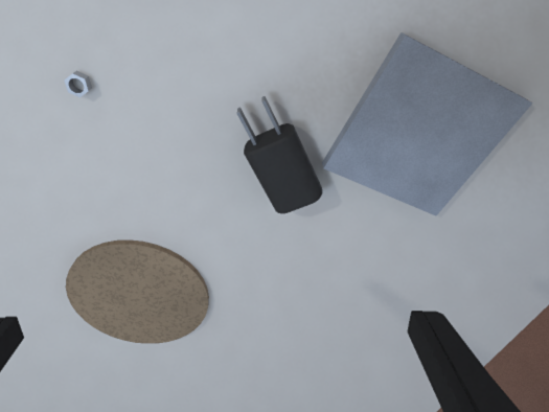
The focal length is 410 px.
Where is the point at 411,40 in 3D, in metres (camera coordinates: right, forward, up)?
(0.058, 0.173, 0.070)

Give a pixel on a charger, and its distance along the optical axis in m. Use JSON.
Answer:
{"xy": [281, 164], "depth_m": 0.192}

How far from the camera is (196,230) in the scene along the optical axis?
23.7 cm

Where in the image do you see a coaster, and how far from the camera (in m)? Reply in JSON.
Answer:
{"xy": [137, 292], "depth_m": 0.259}

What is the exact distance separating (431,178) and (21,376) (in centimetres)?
33.3

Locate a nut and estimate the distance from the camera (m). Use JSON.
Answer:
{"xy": [73, 88], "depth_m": 0.187}

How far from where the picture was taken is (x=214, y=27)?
0.575 feet

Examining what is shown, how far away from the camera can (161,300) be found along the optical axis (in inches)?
10.37

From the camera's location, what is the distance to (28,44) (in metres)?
0.18

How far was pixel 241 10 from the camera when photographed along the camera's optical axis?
172 mm

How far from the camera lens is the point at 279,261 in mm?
251

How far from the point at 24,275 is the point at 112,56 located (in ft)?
0.52

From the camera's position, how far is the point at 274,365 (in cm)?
31.0

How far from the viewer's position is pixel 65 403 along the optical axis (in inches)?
13.24

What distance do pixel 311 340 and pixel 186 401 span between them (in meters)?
0.12

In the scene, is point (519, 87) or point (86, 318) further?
point (86, 318)

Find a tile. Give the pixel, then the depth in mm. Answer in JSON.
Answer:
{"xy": [422, 127], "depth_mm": 196}

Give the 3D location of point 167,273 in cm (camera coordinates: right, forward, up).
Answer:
(-6.6, 25.0, -4.2)

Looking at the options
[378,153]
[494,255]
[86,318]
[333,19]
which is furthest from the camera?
[86,318]

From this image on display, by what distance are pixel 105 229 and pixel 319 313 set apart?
0.15 metres

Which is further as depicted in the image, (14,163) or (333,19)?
(14,163)
